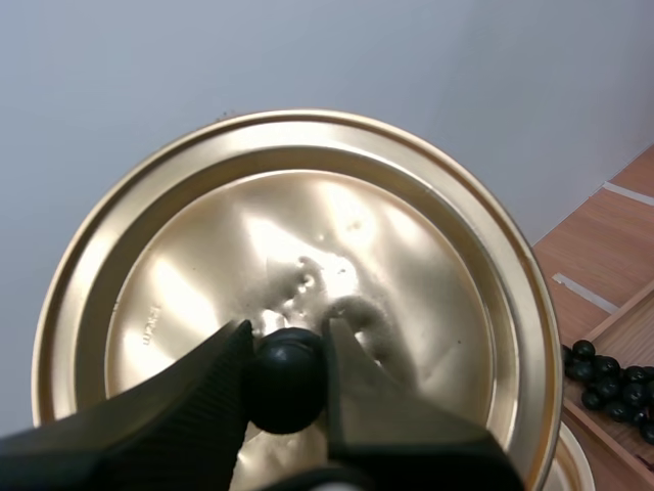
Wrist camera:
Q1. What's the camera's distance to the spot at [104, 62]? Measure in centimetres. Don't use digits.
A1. Twenty-seven centimetres

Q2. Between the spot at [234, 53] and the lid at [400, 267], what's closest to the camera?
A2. The lid at [400, 267]

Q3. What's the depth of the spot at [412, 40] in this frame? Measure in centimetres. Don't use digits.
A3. Thirty-six centimetres

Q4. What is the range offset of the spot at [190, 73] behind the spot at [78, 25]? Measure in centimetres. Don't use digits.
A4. Four centimetres

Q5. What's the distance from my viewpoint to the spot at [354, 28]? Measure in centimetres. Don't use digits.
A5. Thirty-three centimetres

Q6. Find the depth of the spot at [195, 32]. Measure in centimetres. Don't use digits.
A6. Twenty-eight centimetres

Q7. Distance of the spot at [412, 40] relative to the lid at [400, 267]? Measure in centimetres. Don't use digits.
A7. Twenty-nine centimetres

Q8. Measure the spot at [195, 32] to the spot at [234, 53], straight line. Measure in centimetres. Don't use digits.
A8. Three centimetres

